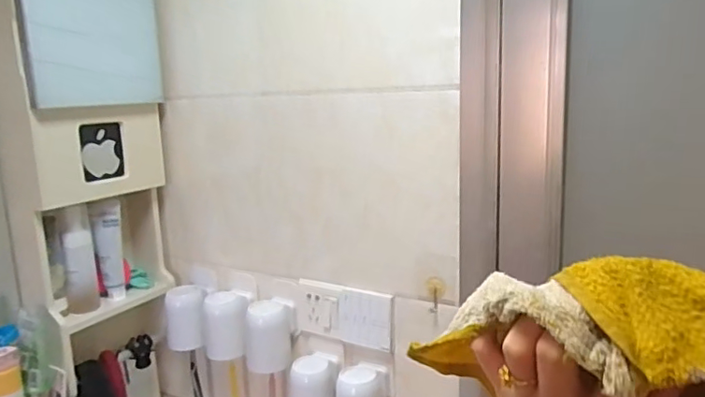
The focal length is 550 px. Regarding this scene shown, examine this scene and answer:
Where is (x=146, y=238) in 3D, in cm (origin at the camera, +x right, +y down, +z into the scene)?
(-39.0, 7.5, 104.1)

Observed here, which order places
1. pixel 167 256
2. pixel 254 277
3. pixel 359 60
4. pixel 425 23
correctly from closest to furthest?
pixel 425 23, pixel 359 60, pixel 254 277, pixel 167 256

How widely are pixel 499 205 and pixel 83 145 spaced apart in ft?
2.090

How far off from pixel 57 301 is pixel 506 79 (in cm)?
74.4

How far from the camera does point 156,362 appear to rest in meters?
1.092

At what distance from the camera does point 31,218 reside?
2.680ft

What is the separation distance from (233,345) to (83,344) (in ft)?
0.819

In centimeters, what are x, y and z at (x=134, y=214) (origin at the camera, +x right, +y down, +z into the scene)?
(-41.2, 3.1, 103.8)

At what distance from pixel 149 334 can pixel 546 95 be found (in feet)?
2.705

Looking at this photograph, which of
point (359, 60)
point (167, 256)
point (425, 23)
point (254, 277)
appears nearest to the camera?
point (425, 23)

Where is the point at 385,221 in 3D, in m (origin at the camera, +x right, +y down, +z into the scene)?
(0.049, 0.034, 0.810)

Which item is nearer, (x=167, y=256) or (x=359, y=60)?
(x=359, y=60)

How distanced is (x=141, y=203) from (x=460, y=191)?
61.7 cm

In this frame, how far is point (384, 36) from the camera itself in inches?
29.61

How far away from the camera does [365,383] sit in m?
0.820

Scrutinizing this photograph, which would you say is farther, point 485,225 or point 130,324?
point 130,324

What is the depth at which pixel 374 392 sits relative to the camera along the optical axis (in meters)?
0.833

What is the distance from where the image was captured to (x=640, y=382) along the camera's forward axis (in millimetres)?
233

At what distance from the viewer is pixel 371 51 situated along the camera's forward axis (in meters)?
0.768

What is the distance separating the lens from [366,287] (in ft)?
2.795

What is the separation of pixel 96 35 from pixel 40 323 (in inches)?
17.66

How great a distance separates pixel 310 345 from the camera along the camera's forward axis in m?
0.933

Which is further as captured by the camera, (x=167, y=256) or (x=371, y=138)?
(x=167, y=256)
